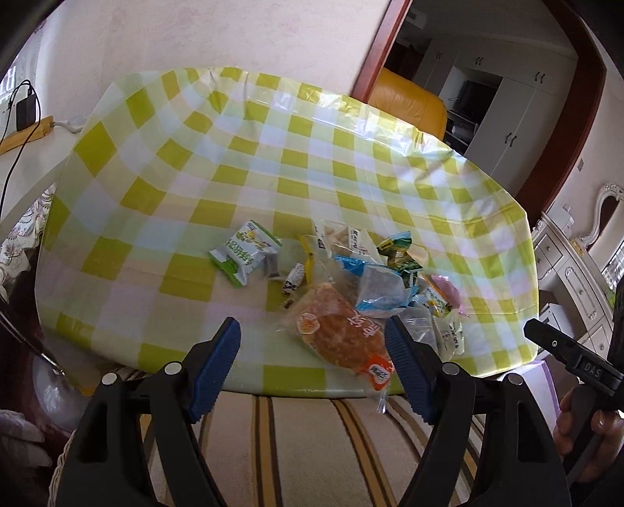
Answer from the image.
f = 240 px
Which of these is closer to the viewer: the big bread packet at column 339, row 335 or the table at column 163, row 183? Reply in plain English.

Between the big bread packet at column 339, row 335 and the table at column 163, row 183, the one more in the foreground is the big bread packet.

Between the spot at pixel column 150, row 199 and the striped cushion at column 312, row 448, which is nearer the lens? Reply in plain English.

Between the striped cushion at column 312, row 448 and the spot at pixel column 150, row 199, the lens is nearest to the striped cushion at column 312, row 448.

Tell me if the spot at pixel column 288, row 342 is farther away than the spot at pixel column 225, row 112. True or false?

False.

Find the distance between the spot at pixel column 435, row 236 and the camera. Reply in plain English.

Seen from the camera, the spot at pixel column 435, row 236 lies at a depth of 46.3 centimeters.

Is the spot at pixel column 282, row 301 further away from the camera than the spot at pixel column 223, row 393? True or false?

True.

Give an estimate of the distance between the striped cushion at column 312, row 448 and the big bread packet at column 339, row 335. Reply in plain English.

The 3D distance between the striped cushion at column 312, row 448 and the big bread packet at column 339, row 335 comes to 9.2 centimeters.

Tell me how far into the scene the spot at pixel column 501, row 361 sits, measured from the camera. Reply in plain English.

The spot at pixel column 501, row 361 lies at roughly 27.6 centimeters from the camera.

